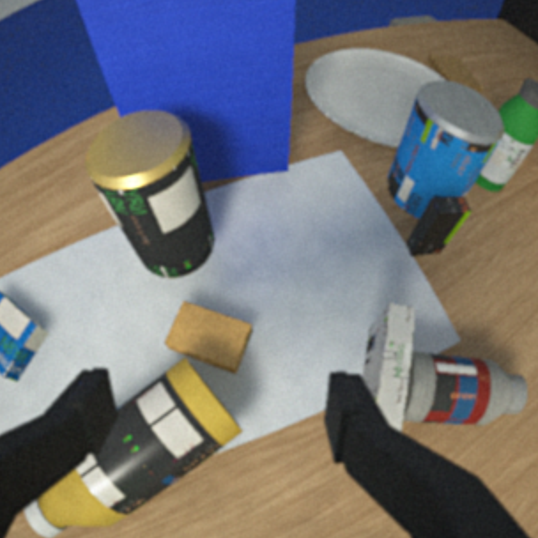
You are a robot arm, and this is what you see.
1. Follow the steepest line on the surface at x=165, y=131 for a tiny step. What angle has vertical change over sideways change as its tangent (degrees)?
0 deg
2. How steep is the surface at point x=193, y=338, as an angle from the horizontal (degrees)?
0 deg
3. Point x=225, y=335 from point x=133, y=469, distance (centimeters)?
11.0 cm
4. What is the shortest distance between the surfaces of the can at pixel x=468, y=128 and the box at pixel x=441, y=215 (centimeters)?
1.7 cm
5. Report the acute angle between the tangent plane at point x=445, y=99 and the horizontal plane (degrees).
0 deg
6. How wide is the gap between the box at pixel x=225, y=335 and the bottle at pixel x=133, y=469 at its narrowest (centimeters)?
0.7 cm
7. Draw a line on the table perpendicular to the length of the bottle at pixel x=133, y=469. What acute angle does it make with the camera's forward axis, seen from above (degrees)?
40 deg
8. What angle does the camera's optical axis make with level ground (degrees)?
63 deg
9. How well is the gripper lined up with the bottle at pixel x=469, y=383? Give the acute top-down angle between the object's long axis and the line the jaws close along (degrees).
9 deg
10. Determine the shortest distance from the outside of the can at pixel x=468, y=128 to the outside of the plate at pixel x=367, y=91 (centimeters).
0.9 cm
